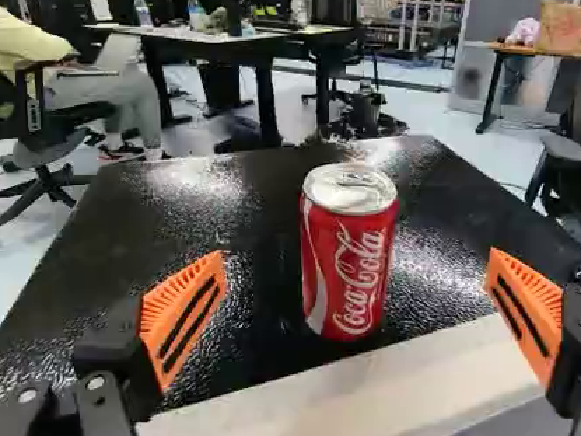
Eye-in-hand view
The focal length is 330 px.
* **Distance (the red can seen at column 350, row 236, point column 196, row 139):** 281cm
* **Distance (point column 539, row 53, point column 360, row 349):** 274cm
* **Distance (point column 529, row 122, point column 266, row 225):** 352cm
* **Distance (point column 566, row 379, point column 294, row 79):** 474cm
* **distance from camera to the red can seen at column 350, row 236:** 18cm
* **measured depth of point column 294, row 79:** 443cm
